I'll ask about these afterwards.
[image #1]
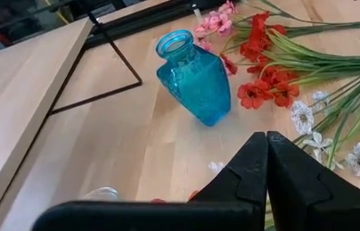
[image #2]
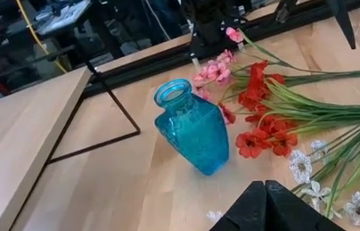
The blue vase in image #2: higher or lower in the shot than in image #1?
lower
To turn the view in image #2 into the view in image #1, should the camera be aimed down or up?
down
